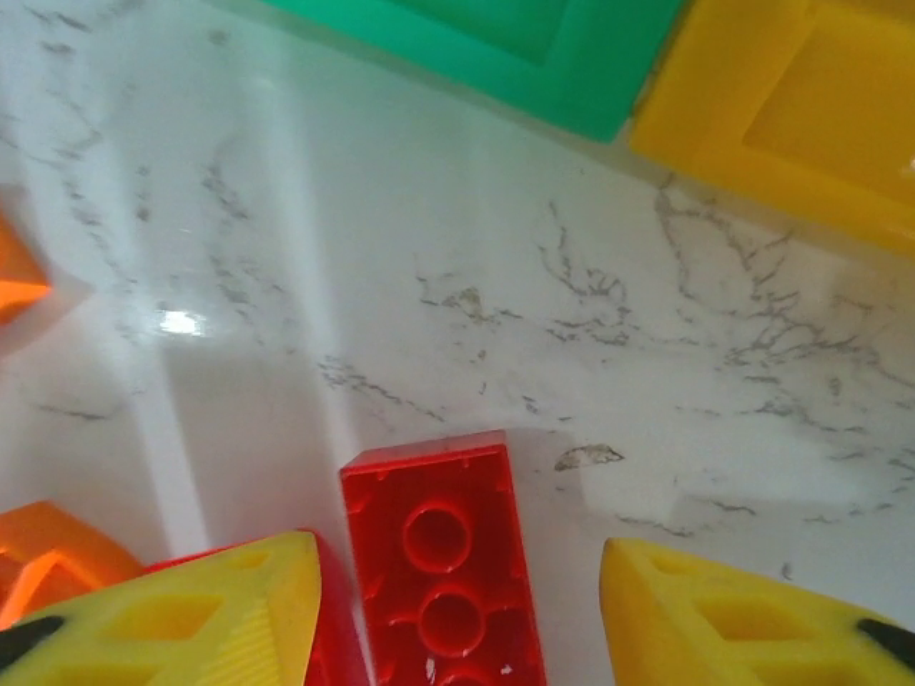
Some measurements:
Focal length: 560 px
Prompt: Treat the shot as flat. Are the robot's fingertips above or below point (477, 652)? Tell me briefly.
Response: In the shot, the robot's fingertips are above point (477, 652).

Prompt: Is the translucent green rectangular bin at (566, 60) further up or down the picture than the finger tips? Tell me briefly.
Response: In the picture, the translucent green rectangular bin at (566, 60) appears further up.

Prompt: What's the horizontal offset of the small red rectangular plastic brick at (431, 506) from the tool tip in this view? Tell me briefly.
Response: Just about 6 mm to the left.

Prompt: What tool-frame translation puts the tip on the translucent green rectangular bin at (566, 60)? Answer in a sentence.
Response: That's 16 mm to the right, 76 mm up and 27 mm forward.

